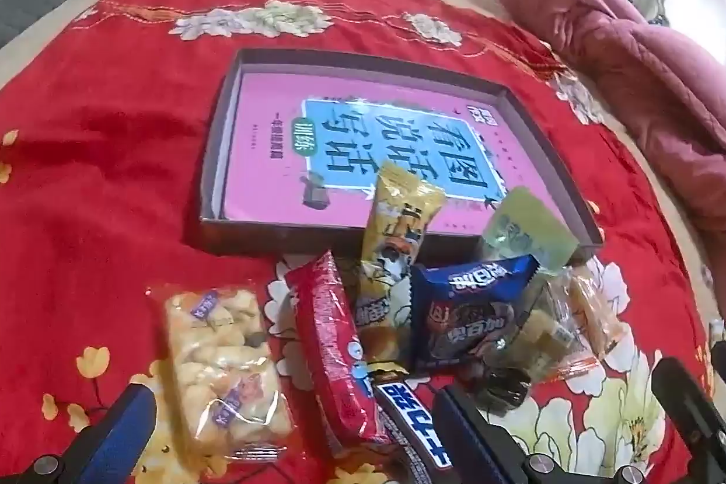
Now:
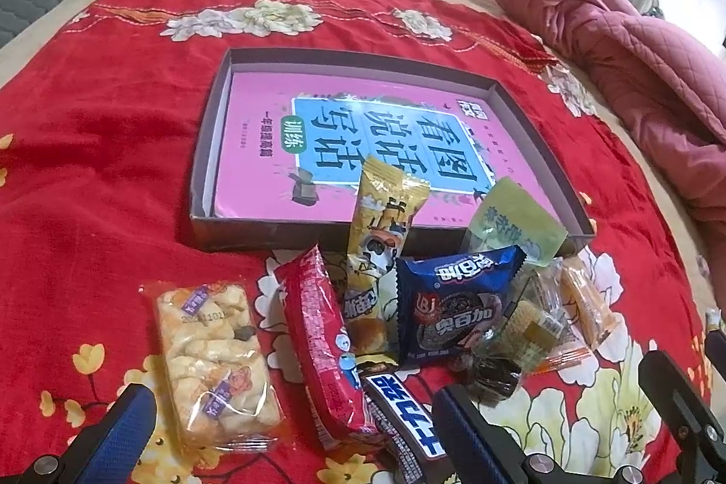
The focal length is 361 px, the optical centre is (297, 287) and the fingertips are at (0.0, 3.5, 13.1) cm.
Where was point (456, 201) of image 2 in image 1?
[467, 208]
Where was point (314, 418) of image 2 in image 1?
[324, 427]
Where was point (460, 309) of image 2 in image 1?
[472, 318]
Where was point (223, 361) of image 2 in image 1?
[232, 367]
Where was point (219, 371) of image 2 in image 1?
[228, 378]
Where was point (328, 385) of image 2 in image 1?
[340, 394]
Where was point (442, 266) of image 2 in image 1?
[456, 274]
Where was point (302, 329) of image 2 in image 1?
[313, 336]
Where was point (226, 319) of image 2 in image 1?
[236, 324]
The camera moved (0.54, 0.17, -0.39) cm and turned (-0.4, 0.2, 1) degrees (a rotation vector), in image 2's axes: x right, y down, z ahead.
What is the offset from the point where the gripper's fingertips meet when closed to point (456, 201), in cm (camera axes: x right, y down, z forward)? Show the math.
Match in image 1: (467, 208)
Lens distortion: too large to triangulate
Estimated depth: about 25.5 cm
Right of the camera: about 12.4 cm
Down from the camera: about -6.7 cm
Offset = (right, down, depth) - fingertips = (12.4, -6.7, 25.5) - (0.0, 3.5, 13.1) = (12.4, -10.2, 12.4) cm
Would closing now pinch that exact spot? no
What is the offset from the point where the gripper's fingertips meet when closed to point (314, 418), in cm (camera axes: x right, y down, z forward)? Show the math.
Match in image 1: (324, 427)
Lens distortion: too large to triangulate
Estimated depth: about 16.2 cm
Right of the camera: about 0.8 cm
Down from the camera: about 6.1 cm
Offset = (right, down, depth) - fingertips = (0.8, 6.1, 16.2) - (0.0, 3.5, 13.1) = (0.8, 2.6, 3.1) cm
Would closing now pinch that exact spot? no
